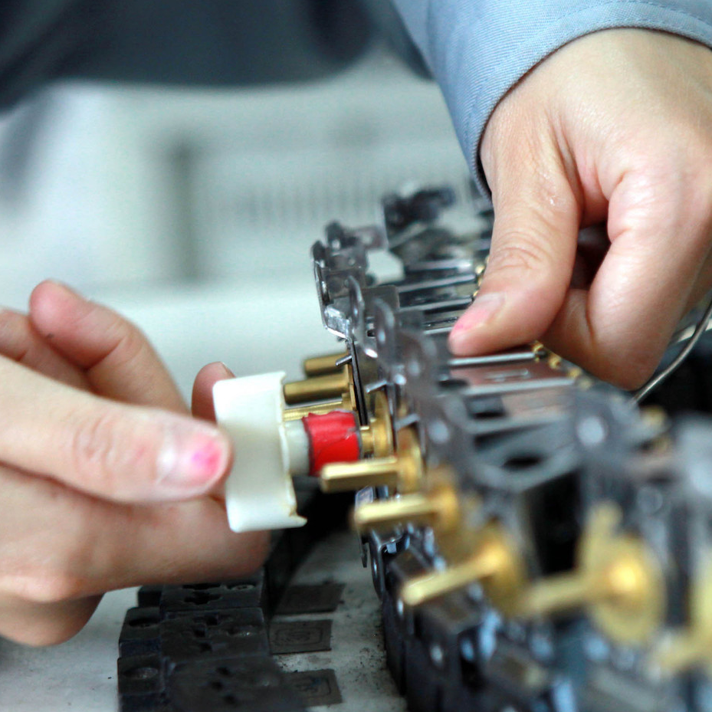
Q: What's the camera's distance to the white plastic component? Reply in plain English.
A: 30.8 cm from the camera.
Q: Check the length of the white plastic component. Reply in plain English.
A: Best guess, 2.9 cm.
